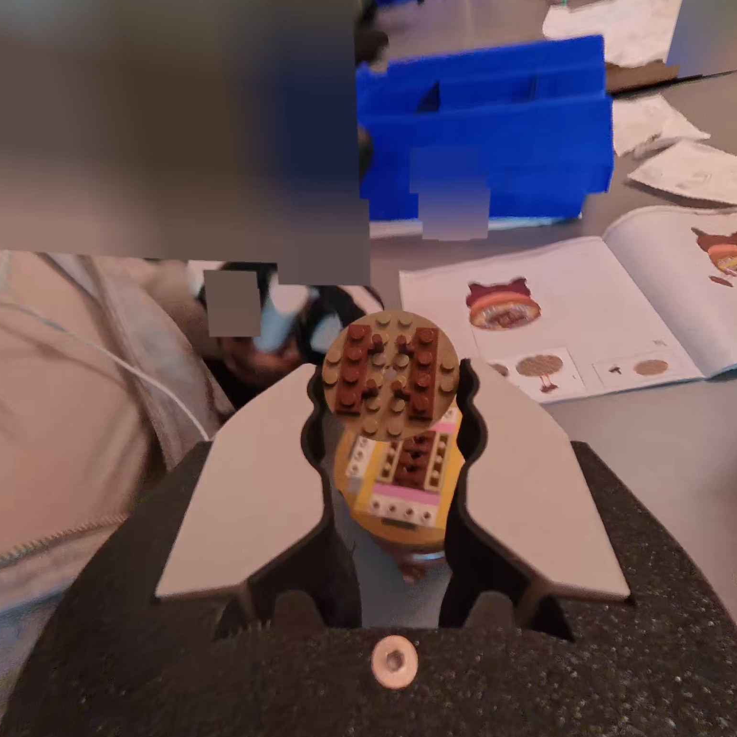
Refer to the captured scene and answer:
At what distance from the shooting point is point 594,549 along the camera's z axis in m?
0.062

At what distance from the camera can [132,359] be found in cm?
24.2

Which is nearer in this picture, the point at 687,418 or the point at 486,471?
the point at 486,471

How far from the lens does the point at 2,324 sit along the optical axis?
210 millimetres

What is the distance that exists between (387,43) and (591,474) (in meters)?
0.987

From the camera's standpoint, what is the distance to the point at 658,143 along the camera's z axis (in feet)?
1.417

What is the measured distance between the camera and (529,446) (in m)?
0.085

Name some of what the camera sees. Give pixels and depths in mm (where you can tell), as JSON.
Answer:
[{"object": "lego model", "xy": [398, 481], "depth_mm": 179}, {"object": "round tan plate", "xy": [389, 374], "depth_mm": 133}, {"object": "open instruction booklet", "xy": [634, 315], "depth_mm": 290}, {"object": "blue bin", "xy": [485, 136]}]

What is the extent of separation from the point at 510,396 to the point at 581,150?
0.328 meters

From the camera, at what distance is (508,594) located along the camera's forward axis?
61mm

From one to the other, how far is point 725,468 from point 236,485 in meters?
0.268

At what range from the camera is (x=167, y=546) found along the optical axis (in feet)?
0.223

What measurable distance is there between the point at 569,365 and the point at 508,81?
390 mm

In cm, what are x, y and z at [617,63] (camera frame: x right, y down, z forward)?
(31.3, -37.4, 48.5)

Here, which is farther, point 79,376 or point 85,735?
point 79,376

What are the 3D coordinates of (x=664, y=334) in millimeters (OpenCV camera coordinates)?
(222, -23, 272)

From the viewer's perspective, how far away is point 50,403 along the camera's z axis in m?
0.206

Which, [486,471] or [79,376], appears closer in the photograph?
[486,471]
